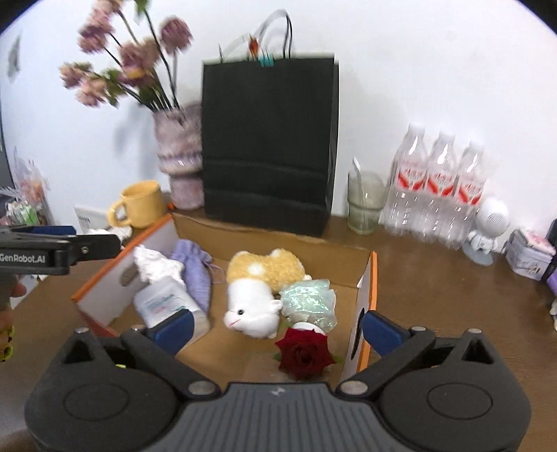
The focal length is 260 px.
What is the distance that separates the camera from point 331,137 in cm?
39.6

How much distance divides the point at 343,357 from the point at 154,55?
0.561 metres

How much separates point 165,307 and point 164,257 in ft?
0.319

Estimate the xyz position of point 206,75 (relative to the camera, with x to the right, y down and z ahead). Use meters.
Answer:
(-0.135, -0.326, 0.388)

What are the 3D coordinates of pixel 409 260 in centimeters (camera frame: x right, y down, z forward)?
(23.9, 1.8, 43.4)

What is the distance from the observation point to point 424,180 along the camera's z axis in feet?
1.366

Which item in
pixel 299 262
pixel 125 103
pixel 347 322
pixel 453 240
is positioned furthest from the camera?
pixel 125 103

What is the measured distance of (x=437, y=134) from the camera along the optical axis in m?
0.401

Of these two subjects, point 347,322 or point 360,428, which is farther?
point 347,322

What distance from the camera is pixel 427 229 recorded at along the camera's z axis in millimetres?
483

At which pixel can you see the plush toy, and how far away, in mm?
[259,288], 304 mm

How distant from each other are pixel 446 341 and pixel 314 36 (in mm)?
541

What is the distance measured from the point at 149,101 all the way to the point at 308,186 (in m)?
0.393

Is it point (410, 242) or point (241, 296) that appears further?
point (410, 242)

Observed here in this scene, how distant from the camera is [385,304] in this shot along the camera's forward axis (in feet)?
1.146

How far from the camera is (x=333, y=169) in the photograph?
48.1 cm

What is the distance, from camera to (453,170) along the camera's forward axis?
1.281 feet

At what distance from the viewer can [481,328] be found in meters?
0.294
